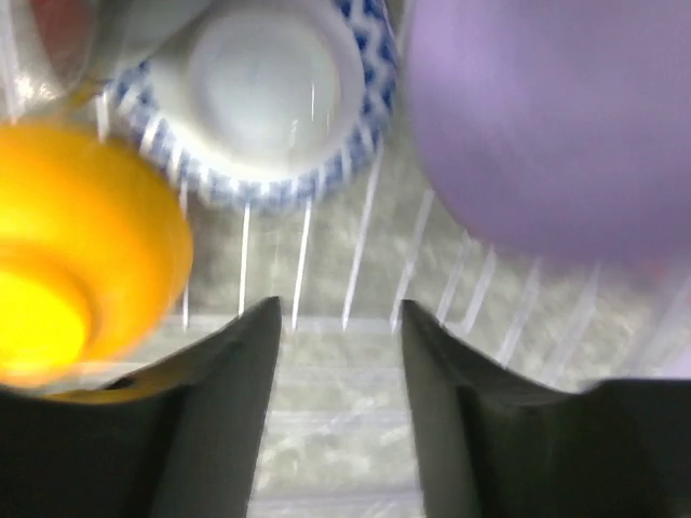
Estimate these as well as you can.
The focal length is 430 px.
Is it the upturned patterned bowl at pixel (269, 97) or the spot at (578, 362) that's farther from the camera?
the spot at (578, 362)

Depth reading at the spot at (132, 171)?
approximately 179 mm

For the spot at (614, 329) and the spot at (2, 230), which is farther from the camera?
the spot at (614, 329)

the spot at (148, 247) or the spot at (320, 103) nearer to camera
the spot at (320, 103)

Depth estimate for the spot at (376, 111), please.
approximately 149 mm

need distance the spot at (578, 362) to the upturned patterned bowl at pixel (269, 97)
approximately 315 mm

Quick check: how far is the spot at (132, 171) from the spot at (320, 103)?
approximately 94 mm

